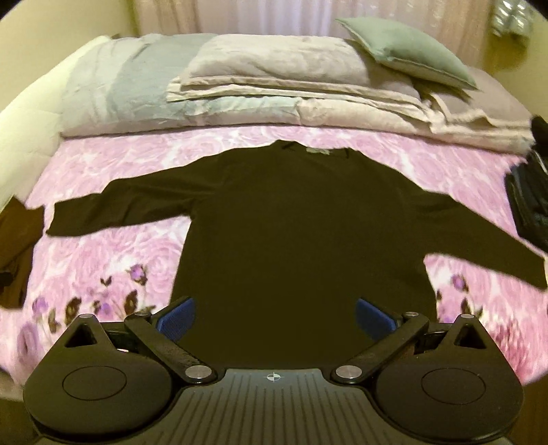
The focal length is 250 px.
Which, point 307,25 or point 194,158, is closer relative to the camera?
point 194,158

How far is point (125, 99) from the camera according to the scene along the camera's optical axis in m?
0.577

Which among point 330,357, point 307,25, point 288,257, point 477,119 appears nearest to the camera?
point 330,357

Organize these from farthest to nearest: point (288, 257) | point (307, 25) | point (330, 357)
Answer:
point (307, 25), point (288, 257), point (330, 357)

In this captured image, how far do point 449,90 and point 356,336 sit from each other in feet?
2.472

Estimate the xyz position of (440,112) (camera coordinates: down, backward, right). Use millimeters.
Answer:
(-362, -567, 490)

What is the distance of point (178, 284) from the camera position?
0.398 m

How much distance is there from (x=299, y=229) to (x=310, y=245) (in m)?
0.036

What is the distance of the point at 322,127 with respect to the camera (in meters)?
0.632

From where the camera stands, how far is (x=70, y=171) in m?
0.559

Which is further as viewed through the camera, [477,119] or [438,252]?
[477,119]

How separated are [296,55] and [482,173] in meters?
0.636

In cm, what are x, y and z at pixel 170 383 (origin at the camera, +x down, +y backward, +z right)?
(3.5, -5.1, -2.4)

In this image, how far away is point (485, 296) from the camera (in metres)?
0.379

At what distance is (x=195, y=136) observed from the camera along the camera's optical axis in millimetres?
615

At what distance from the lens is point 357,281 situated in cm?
40.3

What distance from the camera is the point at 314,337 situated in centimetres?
35.7

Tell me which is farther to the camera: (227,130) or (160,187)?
(227,130)

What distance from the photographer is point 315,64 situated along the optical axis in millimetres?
537

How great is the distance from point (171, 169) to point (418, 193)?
22.21 inches

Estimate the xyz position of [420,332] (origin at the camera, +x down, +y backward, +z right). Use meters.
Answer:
(0.033, -0.075, 0.052)

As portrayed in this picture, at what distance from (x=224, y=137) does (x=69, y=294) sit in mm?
509

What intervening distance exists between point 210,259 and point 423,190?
1.600 feet
